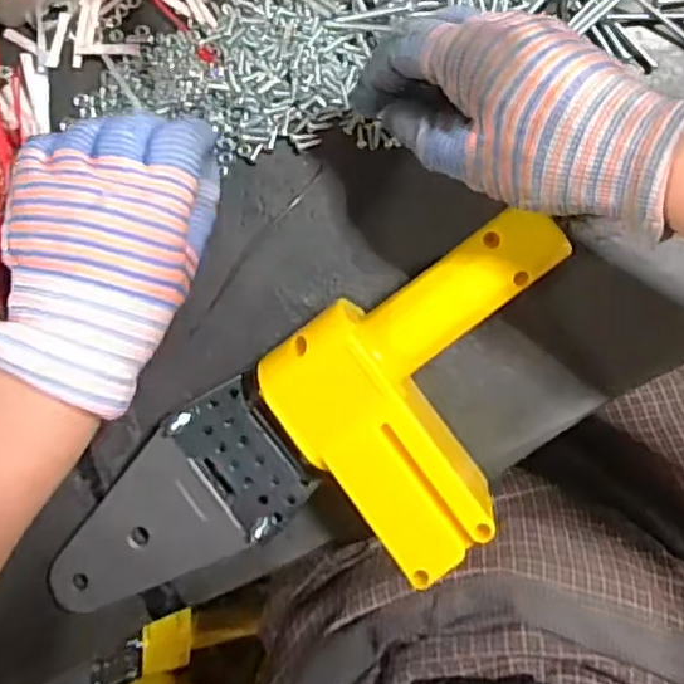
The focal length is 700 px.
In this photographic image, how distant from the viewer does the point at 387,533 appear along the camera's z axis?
0.322m

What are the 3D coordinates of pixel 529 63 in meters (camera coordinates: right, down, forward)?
(0.066, -0.097, 0.224)

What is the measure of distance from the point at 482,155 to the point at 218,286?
16.4 centimetres

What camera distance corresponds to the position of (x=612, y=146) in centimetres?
21.9

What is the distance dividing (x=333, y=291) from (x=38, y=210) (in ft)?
0.460

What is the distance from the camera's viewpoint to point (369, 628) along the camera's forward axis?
1.404 ft

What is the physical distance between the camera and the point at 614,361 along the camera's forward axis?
354 mm

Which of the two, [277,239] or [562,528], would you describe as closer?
[277,239]

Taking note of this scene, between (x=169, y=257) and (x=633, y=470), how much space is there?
0.341 m

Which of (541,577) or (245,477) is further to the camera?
(541,577)

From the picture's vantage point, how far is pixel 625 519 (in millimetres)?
471

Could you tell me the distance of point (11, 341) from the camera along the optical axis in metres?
0.297

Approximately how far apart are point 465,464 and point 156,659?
2.024ft

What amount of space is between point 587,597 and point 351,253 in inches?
9.08

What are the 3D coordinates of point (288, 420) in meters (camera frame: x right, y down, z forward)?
(-0.021, 0.027, 0.315)

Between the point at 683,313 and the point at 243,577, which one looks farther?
the point at 243,577

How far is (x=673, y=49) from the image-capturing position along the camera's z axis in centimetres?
32.7

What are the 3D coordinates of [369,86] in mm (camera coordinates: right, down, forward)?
(11, -108, 276)

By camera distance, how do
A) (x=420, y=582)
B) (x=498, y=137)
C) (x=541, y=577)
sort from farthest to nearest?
1. (x=541, y=577)
2. (x=420, y=582)
3. (x=498, y=137)

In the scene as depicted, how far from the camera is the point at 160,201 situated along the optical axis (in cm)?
29.0

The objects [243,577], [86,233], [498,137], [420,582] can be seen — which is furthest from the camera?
[243,577]

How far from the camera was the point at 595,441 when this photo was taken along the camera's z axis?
491 millimetres

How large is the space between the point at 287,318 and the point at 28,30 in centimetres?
20.3
